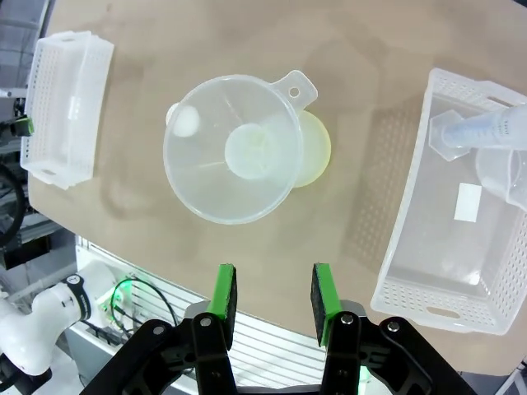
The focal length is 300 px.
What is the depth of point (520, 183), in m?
0.30
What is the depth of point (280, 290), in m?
0.45
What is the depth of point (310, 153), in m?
0.35
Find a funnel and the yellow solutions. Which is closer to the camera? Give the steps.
Funnel: at (230, 148), depth ≈ 24.7 cm
Yellow solutions: at (319, 151), depth ≈ 36.0 cm
Depths: 24.7 < 36.0
Closer to the camera: funnel
